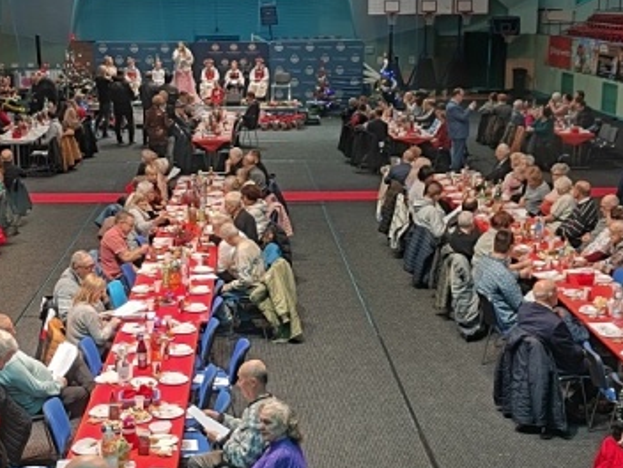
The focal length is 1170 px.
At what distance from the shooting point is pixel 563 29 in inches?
1380

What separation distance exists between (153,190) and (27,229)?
3.22 metres

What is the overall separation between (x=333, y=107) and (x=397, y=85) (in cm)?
180

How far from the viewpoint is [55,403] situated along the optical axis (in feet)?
24.1

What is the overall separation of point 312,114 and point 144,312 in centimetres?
2095

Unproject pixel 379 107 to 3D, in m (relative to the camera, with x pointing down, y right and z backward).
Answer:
(-2.48, 1.33, -23.20)

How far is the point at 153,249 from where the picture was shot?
11973mm

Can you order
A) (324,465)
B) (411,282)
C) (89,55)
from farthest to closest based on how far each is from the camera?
(89,55) > (411,282) > (324,465)

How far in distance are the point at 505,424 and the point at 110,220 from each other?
4.87m

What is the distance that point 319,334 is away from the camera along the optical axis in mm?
11651

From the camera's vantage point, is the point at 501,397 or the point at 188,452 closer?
the point at 188,452

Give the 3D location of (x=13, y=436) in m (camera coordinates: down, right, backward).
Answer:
(1.21, -1.79, -6.89)

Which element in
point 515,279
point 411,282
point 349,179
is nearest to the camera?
point 515,279

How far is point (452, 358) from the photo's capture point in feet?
35.6

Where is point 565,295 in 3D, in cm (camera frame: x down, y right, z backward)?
(54, 220, -1024)

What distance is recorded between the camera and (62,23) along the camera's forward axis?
32352mm

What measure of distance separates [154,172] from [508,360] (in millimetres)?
6953

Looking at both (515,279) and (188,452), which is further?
(515,279)

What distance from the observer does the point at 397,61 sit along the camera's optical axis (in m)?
34.0

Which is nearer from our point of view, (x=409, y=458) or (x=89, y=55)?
(x=409, y=458)

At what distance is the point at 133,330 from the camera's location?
8.89 metres

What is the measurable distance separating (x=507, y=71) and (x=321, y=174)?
50.8 feet

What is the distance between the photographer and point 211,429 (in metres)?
7.05
